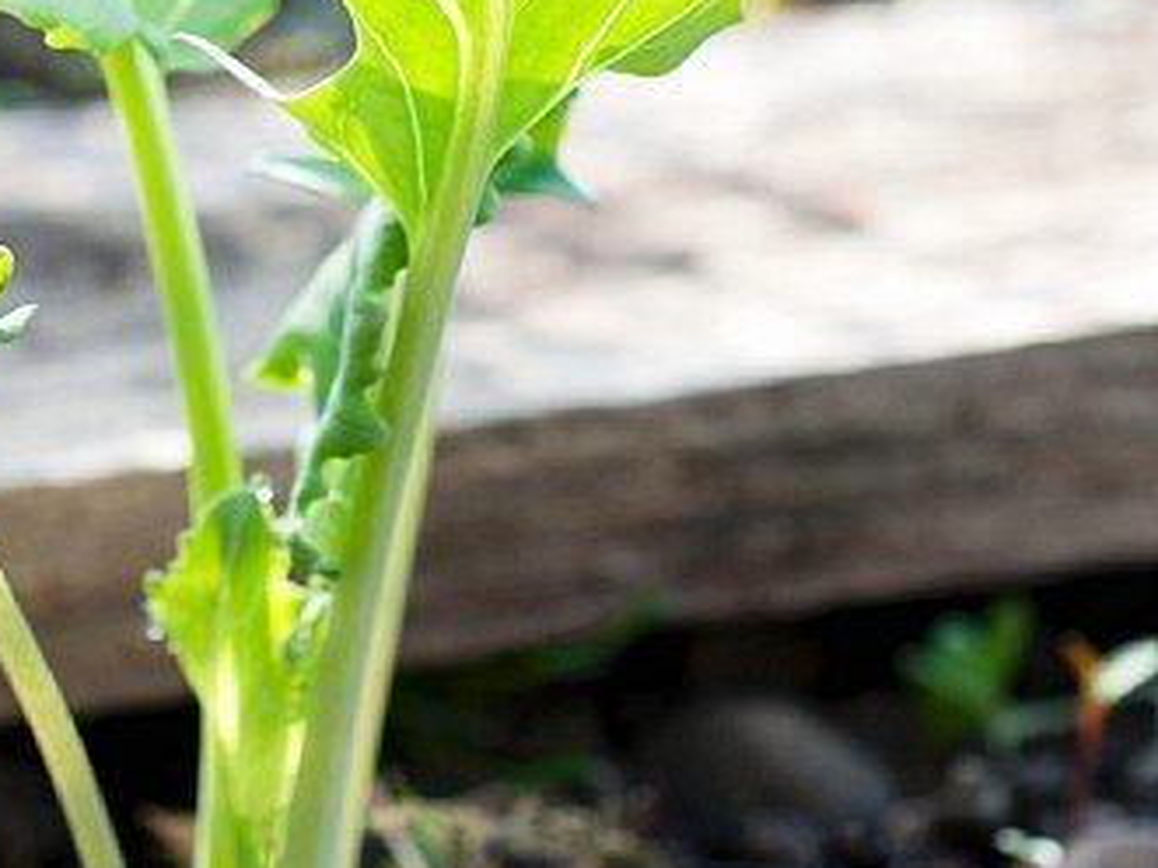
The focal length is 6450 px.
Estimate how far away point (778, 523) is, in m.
0.53
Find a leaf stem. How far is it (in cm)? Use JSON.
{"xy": [204, 481], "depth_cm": 45.1}
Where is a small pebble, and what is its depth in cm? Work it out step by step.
Position in the image: (764, 768)
Opposite edges: (648, 750), (890, 789)
Size in pixels = sqrt((890 - 648)^2 + (789 - 750)^2) = 245 px
Physical size ≈ 2.0 cm
Depth = focal length * physical size / size in pixels = 6450 * 2.0 / 245 = 52.7 cm
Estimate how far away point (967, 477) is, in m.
0.53
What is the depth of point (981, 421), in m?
0.53
